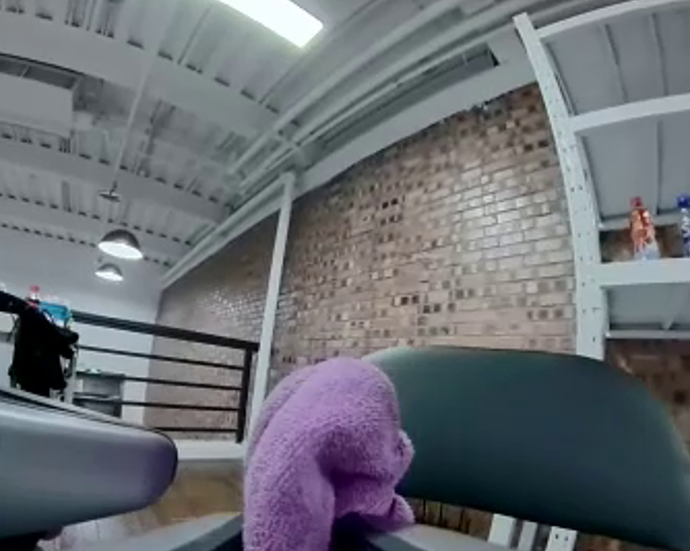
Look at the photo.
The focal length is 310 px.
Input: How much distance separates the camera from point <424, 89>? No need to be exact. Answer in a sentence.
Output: Relative to the camera, point <424, 89> sits at a depth of 2.2 m.
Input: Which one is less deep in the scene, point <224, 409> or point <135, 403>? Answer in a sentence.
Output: Of point <224, 409> and point <135, 403>, the lower depth value goes to point <135, 403>.
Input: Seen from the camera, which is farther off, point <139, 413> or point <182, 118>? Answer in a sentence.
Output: Ranking point <139, 413> and point <182, 118> by depth, the farther comes out as point <182, 118>.
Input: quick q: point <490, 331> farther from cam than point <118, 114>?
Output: no
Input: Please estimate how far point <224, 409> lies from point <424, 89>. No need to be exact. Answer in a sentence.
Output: The vector from point <224, 409> to point <424, 89> has a length of 2.9 m.
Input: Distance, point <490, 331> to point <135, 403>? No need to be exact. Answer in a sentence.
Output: Taking depth into account, point <490, 331> and point <135, 403> are 2.3 m apart.
